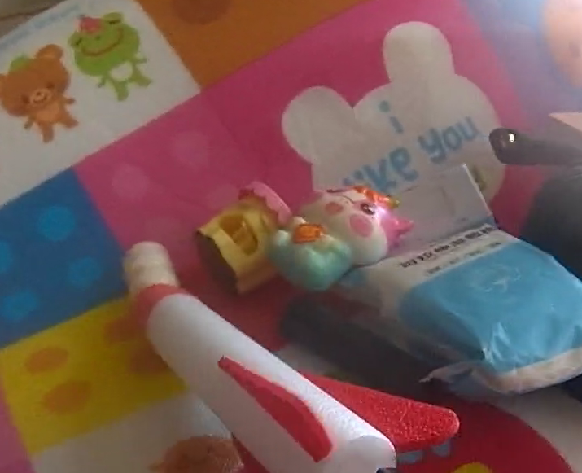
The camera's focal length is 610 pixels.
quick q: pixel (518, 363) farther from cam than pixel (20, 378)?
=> no
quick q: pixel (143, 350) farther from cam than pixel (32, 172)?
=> no
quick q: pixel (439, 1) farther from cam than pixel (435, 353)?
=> yes
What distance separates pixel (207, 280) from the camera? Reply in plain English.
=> The depth of pixel (207, 280) is 0.320 meters.
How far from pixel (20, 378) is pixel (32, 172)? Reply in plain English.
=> From pixel (32, 172) to pixel (20, 378) it is 0.145 meters.
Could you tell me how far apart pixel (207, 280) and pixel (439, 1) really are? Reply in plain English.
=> A straight line from pixel (207, 280) to pixel (439, 1) would be 0.258 meters long.
